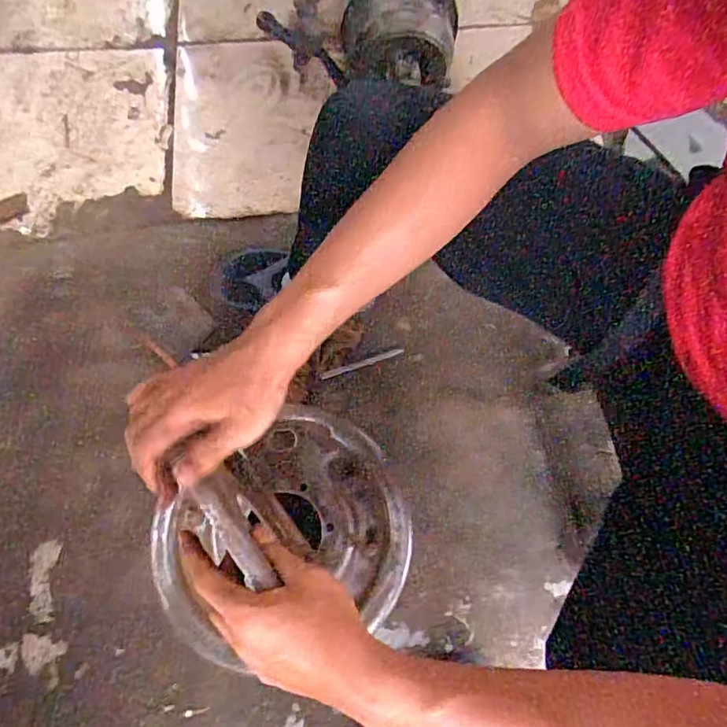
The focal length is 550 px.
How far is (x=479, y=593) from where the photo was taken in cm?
78.7

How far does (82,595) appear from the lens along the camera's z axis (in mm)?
780

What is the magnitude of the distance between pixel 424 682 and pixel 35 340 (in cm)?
85.1

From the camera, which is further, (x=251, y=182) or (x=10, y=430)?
(x=251, y=182)

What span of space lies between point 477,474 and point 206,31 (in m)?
1.023

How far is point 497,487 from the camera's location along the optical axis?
2.724 feet

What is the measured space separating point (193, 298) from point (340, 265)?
561 mm

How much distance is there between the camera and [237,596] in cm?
34.3

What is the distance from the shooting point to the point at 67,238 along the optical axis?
0.964 meters

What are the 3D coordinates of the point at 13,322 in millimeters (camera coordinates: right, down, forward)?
(-584, -69, 910)

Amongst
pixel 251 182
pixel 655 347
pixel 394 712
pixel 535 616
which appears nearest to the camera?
pixel 394 712

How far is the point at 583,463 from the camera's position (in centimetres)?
82.4

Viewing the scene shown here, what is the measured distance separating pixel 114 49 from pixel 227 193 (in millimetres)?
393

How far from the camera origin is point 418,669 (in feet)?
1.042

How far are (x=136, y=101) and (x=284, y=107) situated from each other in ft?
0.954

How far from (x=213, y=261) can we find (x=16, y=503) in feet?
1.552

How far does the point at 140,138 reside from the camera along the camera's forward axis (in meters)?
1.026

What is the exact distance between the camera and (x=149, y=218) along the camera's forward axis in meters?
0.959

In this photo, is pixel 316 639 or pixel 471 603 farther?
pixel 471 603

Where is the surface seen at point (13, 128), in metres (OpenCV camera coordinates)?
(-0.661, -0.444, 1.031)

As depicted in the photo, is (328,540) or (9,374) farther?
(9,374)

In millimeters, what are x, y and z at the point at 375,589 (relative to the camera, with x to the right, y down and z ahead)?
(14, 262, 631)

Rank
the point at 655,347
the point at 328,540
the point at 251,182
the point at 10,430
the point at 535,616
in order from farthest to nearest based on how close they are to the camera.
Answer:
1. the point at 251,182
2. the point at 10,430
3. the point at 535,616
4. the point at 328,540
5. the point at 655,347
